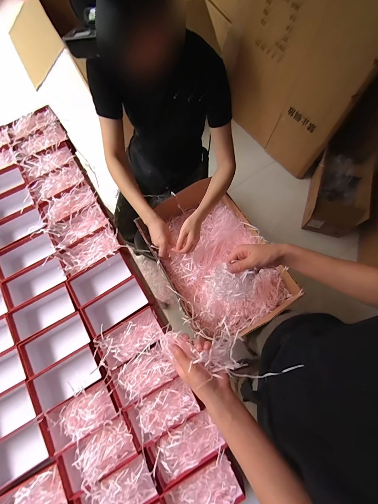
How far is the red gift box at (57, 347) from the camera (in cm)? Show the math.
Opposite edges: (29, 360), (85, 328)
Actual size ~ 17.2 cm
Apparent size = sqrt((85 - 29)**2 + (360 - 328)**2) = 64 px
Focal length ~ 230 px
Depth = focal length * actual size / apparent size = 230 * 17.2 / 64 = 61.8 cm
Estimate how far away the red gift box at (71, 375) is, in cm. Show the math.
Opposite edges: (38, 398), (95, 362)
Actual size ~ 17.3 cm
Apparent size = sqrt((95 - 38)**2 + (398 - 362)**2) = 67 px
Depth = focal length * actual size / apparent size = 230 * 17.3 / 67 = 59.4 cm
